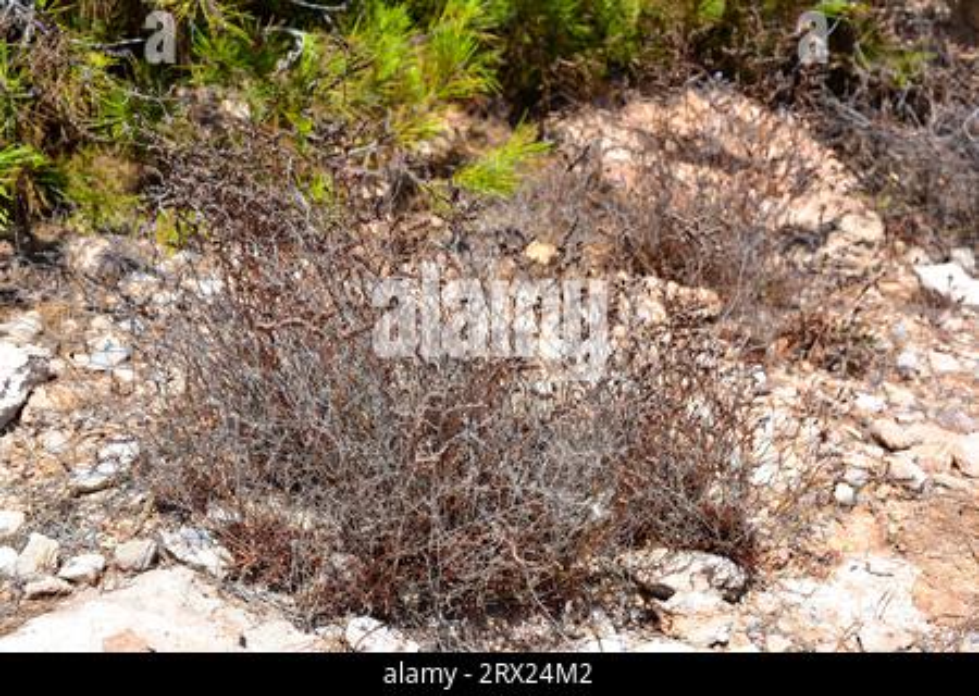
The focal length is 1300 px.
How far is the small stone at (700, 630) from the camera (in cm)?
245.5
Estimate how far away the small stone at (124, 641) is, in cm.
218.9
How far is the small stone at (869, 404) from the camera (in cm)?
314.1
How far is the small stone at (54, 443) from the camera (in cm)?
277.0
